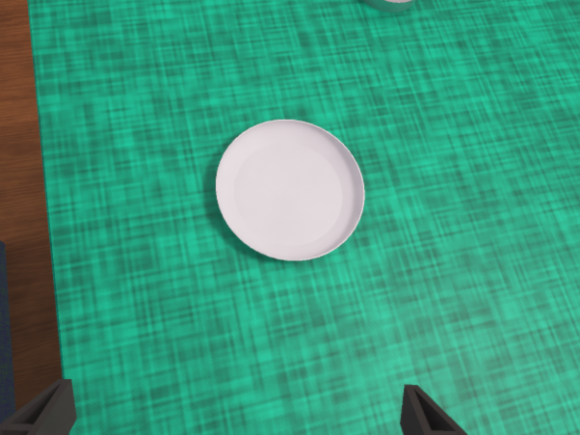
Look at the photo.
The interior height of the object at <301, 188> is 14 mm.
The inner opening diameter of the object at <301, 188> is 130 mm.
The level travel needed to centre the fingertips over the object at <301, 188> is 175 mm.
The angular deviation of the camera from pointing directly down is 21 deg.
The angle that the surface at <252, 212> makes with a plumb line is 90 deg.
